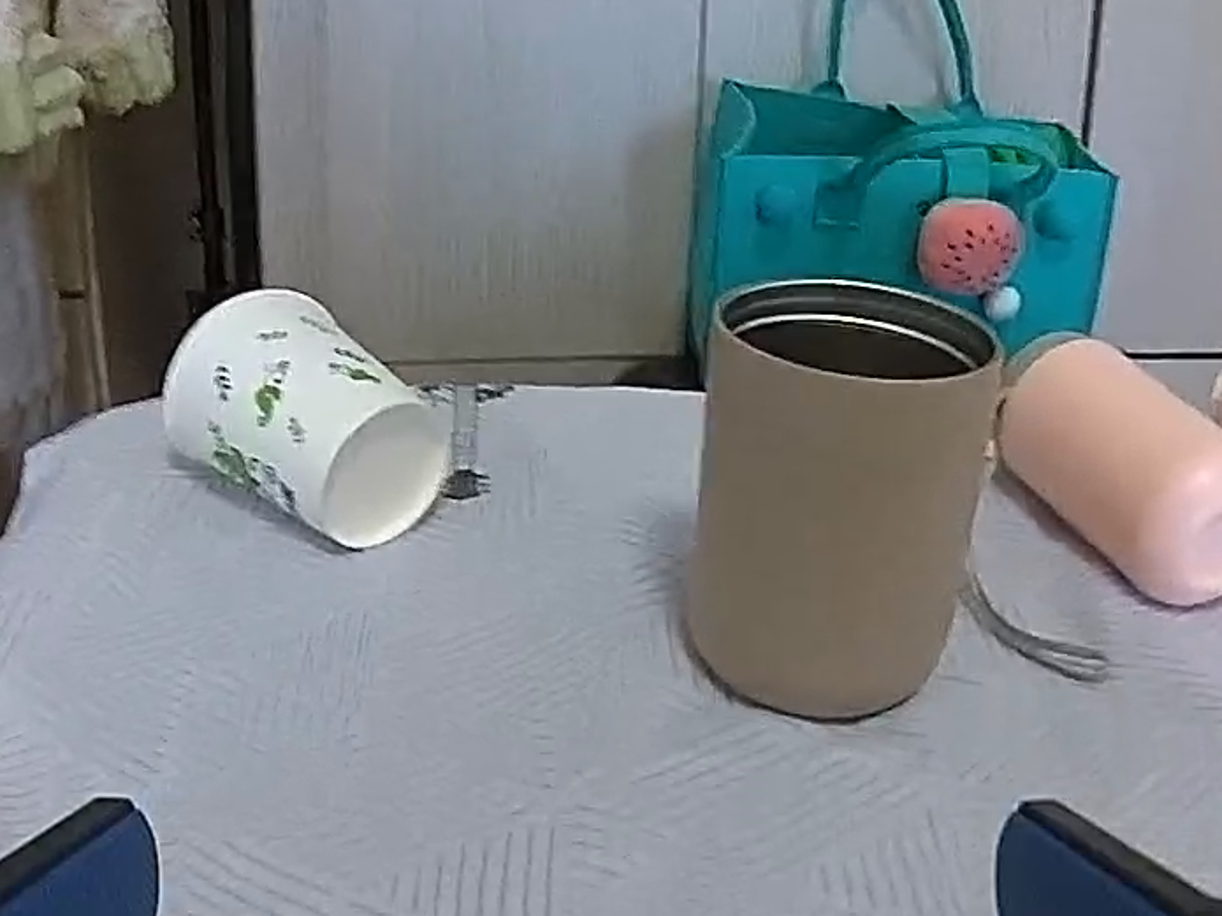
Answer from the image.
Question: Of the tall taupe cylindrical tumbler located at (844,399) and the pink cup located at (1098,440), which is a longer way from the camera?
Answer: It's the pink cup.

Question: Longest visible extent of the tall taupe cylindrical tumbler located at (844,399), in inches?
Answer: I'd say 4.8 inches.

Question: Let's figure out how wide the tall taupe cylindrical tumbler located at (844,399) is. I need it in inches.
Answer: Probably around 2.8 inches.

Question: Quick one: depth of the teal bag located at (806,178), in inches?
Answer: The depth is 33.1 inches.

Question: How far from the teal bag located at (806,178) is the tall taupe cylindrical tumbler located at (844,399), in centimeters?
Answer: Just about 57.8 centimeters.

